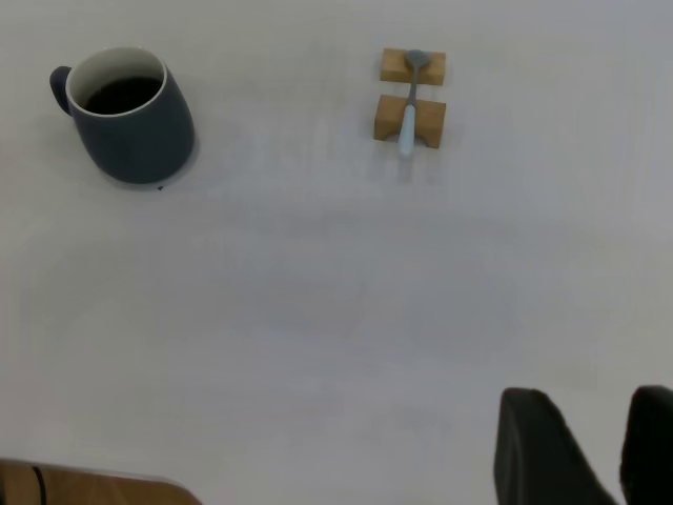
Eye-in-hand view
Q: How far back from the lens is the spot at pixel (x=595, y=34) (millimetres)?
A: The depth is 636 millimetres.
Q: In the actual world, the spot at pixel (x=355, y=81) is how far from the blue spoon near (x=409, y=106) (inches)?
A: Somewhere around 2.8 inches.
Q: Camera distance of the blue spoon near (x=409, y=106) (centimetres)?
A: It's roughly 56.3 centimetres from the lens.
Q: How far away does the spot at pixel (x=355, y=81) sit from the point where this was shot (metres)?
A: I'd estimate 0.608 metres.
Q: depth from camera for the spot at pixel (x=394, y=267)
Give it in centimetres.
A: That's 51.6 centimetres.
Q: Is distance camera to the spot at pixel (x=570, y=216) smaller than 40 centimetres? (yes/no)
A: no
